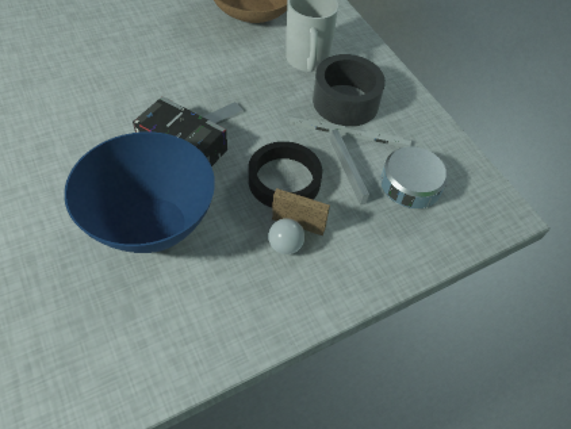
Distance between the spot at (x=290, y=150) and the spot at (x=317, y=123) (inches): 3
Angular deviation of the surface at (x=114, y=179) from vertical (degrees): 29
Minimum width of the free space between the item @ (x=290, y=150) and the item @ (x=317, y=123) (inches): 2
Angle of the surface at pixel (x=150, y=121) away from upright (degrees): 89
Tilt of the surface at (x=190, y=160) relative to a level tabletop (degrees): 69
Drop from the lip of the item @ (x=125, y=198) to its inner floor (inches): 3
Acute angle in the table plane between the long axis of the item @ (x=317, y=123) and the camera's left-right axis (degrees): 12
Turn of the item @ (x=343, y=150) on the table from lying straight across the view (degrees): 73
